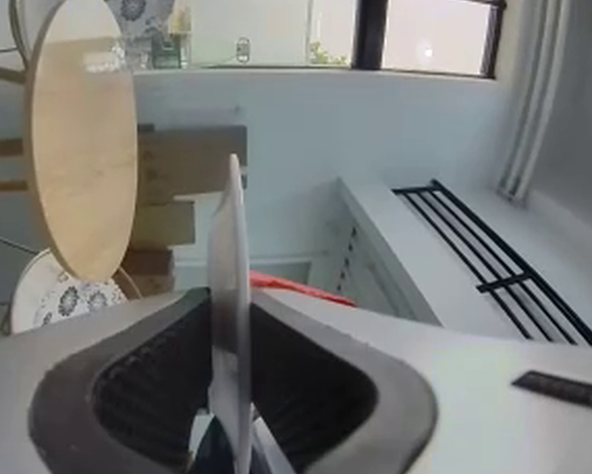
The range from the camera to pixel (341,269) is 415 cm.
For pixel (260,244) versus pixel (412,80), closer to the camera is pixel (412,80).
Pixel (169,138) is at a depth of 241 cm.
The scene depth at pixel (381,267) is 326 cm.
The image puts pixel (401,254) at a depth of 258 cm.
